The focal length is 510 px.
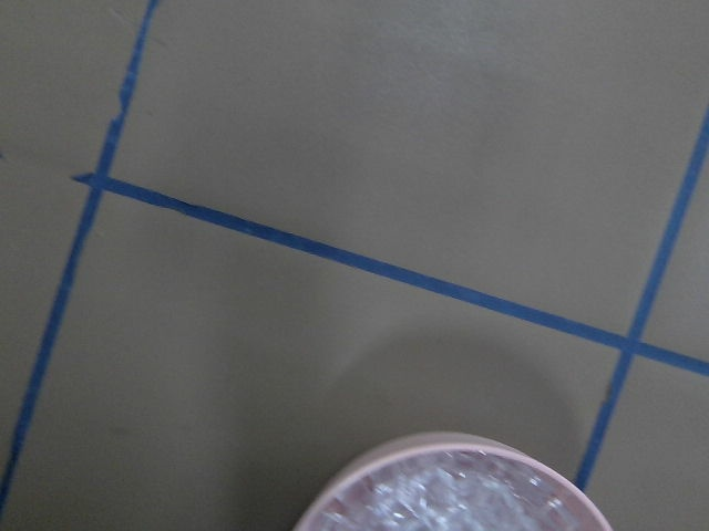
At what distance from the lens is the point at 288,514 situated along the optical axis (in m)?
0.378

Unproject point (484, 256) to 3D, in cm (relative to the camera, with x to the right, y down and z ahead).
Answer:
(9.3, -0.6, 37.0)

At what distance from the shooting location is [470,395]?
0.374m

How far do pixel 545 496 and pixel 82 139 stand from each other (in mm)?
397

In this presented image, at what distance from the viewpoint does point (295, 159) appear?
1.207ft

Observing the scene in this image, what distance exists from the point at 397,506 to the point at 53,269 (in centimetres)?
29.1

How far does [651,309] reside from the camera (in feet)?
1.217

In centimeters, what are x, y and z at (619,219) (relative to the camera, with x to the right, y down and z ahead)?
(19.0, -3.2, 36.8)

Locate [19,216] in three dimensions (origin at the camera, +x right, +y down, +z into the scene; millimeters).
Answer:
(-244, -35, 370)

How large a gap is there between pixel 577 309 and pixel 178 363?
11.53 inches

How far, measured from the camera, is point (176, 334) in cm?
37.4

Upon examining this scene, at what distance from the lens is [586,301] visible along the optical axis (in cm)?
37.1

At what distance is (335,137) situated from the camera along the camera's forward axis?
367mm

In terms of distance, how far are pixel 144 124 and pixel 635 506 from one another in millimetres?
454

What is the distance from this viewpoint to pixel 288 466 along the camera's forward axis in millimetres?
377

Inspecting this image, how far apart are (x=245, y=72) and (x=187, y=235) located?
124mm

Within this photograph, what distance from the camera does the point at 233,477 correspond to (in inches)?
14.87

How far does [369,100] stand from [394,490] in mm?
264
